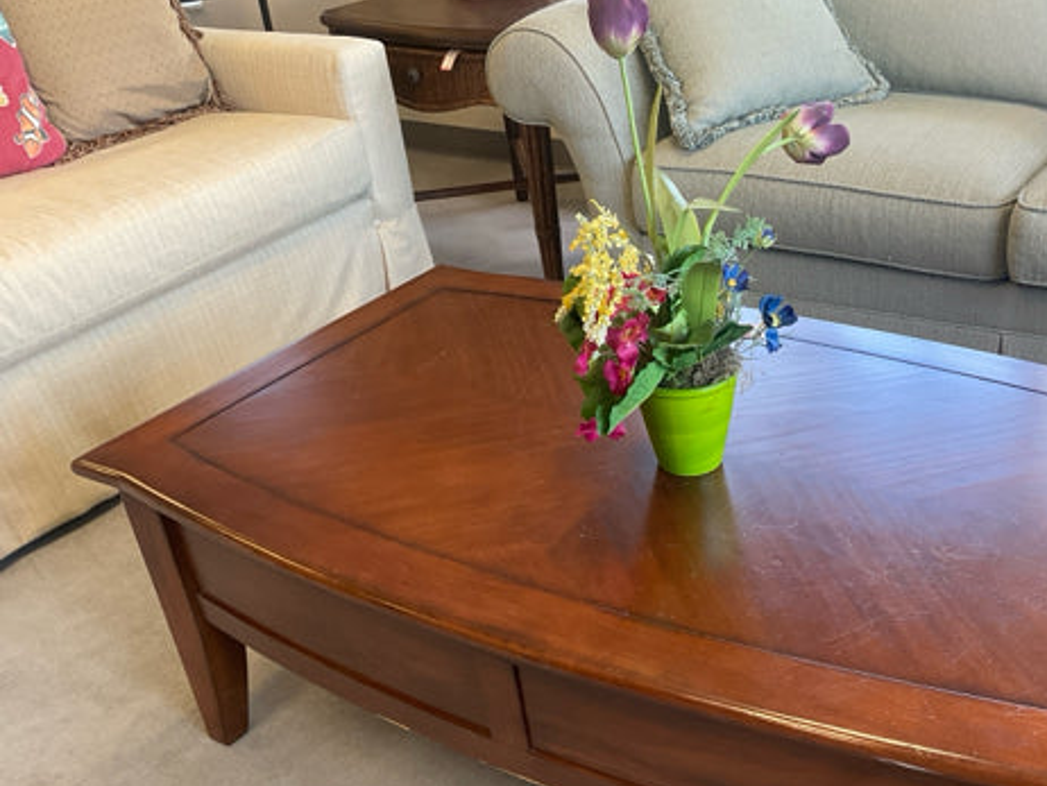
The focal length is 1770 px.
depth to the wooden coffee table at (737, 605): 61 in
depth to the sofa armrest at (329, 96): 110 in
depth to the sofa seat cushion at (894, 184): 96 in
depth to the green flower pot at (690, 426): 67 in
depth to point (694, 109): 103 in
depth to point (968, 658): 58 in
